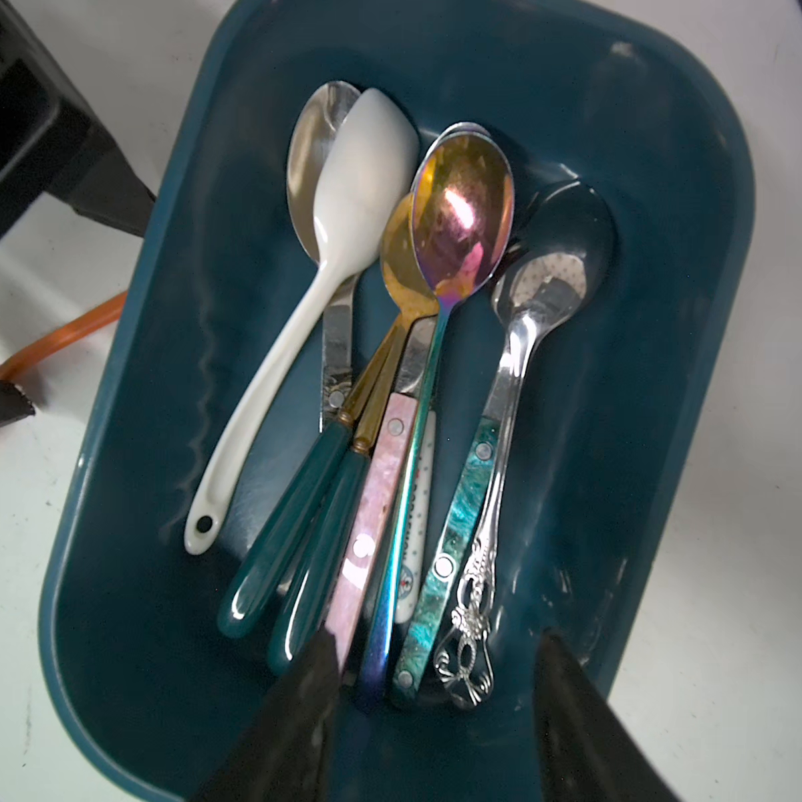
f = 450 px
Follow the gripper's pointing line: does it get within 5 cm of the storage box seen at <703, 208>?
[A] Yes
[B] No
B

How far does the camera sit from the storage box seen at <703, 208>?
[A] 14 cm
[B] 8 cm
A

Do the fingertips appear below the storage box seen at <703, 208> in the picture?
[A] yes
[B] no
A

